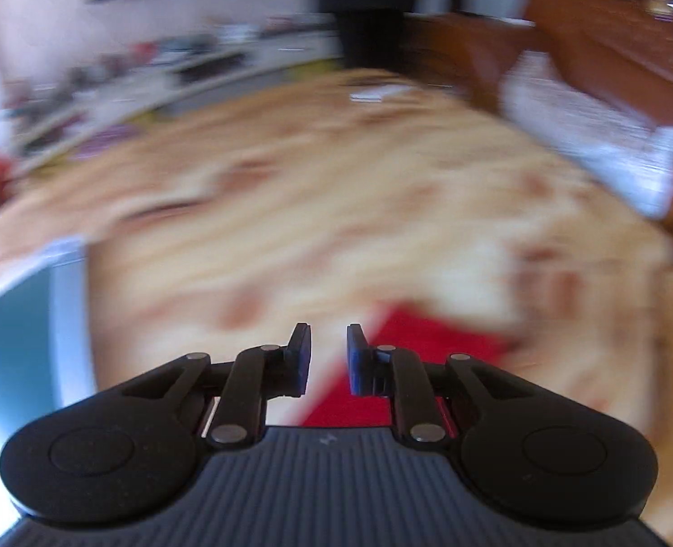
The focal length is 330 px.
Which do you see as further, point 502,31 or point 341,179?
point 502,31

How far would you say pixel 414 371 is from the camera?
0.08 metres

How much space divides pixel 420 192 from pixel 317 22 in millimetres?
1825

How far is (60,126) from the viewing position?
1154mm

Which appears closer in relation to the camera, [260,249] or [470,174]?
[260,249]

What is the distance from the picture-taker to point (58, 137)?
3.870ft

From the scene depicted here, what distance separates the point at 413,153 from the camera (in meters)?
0.34

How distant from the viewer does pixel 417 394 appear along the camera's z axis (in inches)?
2.83

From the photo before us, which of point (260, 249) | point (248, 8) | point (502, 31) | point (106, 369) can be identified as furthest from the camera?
point (248, 8)

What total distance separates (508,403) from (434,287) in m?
0.16

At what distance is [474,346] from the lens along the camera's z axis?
0.18m

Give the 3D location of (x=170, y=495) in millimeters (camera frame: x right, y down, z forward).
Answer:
(-25, 35, 39)

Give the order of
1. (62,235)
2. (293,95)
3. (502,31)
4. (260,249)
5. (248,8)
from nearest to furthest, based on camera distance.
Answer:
(260,249)
(62,235)
(293,95)
(502,31)
(248,8)

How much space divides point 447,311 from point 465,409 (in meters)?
0.14

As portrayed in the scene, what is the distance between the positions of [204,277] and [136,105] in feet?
5.30

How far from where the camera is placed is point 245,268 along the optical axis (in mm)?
240

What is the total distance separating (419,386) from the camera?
0.07 metres

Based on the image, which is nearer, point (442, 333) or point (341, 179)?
point (442, 333)

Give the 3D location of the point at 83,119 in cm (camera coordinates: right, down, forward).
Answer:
(-127.0, -75.3, 120.3)

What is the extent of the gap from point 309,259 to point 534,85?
3.441ft

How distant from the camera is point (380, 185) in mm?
299

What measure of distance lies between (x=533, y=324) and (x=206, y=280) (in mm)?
230

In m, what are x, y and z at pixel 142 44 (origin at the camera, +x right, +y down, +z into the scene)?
(-1.085, -1.264, 1.320)
